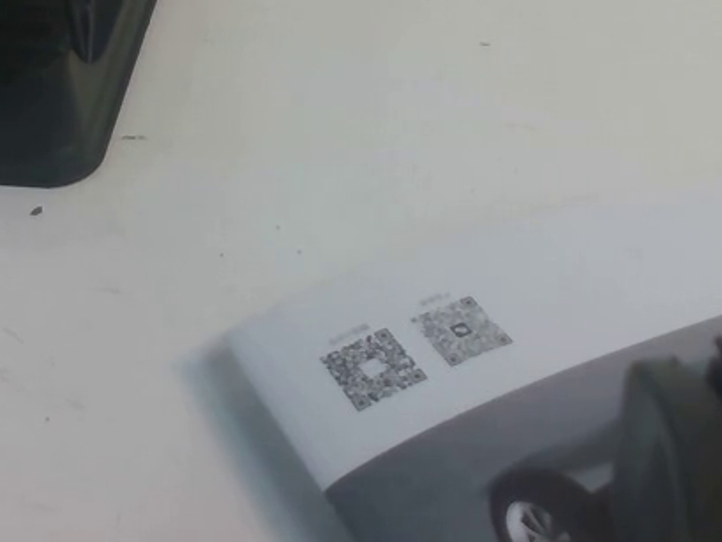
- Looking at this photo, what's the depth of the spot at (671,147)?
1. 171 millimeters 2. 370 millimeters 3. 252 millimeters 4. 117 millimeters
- 2
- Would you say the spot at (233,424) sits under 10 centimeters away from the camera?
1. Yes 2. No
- 2
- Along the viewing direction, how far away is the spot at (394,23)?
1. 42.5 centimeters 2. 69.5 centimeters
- 1
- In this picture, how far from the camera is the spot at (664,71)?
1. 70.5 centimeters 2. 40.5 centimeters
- 2
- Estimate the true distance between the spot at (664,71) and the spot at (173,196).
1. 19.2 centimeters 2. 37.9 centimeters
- 1
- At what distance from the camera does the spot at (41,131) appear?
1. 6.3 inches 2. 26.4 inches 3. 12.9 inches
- 3
